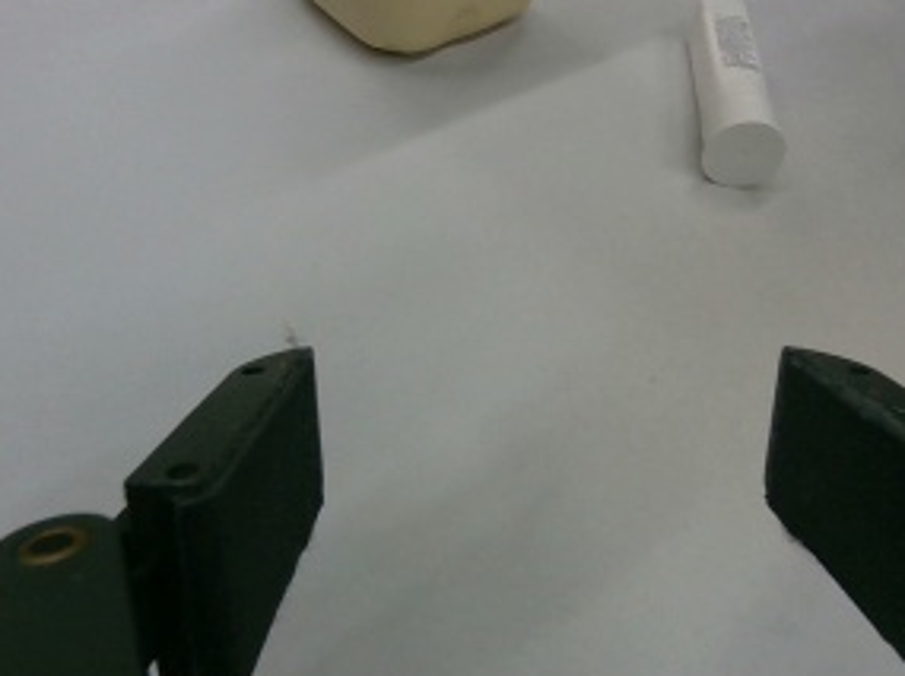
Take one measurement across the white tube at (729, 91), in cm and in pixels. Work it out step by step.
Real size ≈ 2.2 cm
Edges: (698, 95), (764, 87)
Apparent size = √((764 - 698)² + (95 - 87)²) = 66 px
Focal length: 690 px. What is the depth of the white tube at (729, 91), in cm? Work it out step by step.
Distance from the camera = focal length × real size / apparent size = 690 × 2.2 / 66 = 23.0 cm
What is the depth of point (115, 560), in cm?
6.3
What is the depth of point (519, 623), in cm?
14.9
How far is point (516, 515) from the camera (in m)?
0.163
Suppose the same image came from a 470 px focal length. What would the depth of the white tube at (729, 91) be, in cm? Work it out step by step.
Distance from the camera = focal length × real size / apparent size = 470 × 2.2 / 66 = 15.7 cm
